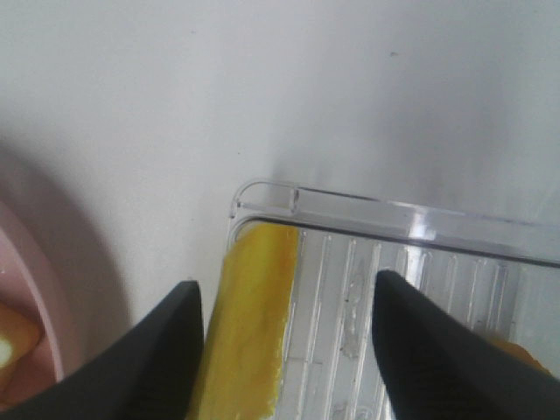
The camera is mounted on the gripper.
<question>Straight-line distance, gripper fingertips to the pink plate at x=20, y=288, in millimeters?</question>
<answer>124</answer>
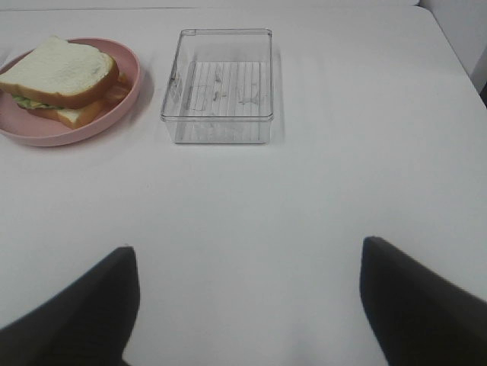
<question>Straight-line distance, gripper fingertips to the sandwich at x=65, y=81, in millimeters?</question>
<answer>439</answer>
